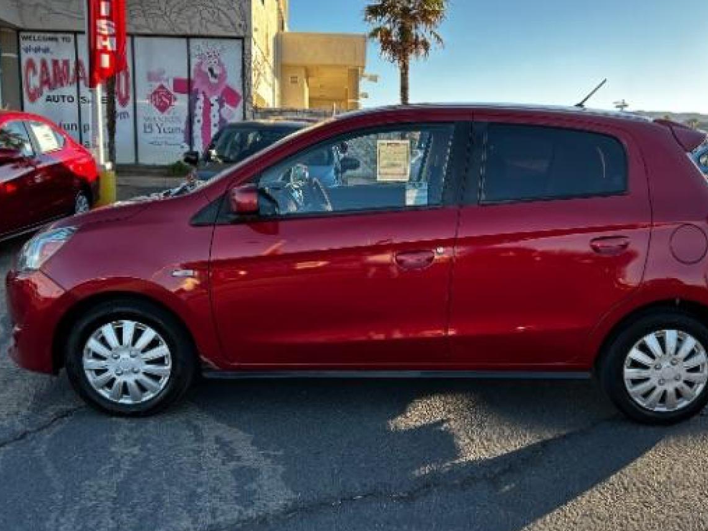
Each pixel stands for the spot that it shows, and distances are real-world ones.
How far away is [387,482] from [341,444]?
0.44 meters

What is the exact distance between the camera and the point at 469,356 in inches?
148

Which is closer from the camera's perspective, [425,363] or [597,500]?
[597,500]

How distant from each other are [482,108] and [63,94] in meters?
18.3

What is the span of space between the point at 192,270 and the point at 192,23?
55.8 feet

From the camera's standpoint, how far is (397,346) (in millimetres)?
3724

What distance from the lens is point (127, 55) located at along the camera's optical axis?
19.1 metres

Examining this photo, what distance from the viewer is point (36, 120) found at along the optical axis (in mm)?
8714

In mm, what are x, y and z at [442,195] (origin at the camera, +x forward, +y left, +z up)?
(3665, -464, 368)

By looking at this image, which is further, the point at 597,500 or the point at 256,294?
the point at 256,294

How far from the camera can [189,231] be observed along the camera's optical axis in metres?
3.71

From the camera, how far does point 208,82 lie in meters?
19.4

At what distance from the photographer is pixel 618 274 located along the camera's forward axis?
142 inches

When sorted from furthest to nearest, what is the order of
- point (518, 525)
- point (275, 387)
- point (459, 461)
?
point (275, 387) → point (459, 461) → point (518, 525)

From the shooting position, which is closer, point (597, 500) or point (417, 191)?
point (597, 500)

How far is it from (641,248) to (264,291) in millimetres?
1970

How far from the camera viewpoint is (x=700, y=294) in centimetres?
363

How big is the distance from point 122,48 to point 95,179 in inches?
146

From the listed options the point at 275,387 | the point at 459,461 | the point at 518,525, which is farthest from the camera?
the point at 275,387

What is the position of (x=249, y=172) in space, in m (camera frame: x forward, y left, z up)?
(3.77, 0.55, 0.49)

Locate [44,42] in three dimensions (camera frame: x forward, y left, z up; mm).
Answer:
(19237, 8294, 5987)

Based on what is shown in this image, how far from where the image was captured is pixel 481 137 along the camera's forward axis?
3725 mm

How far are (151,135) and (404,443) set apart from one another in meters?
17.6
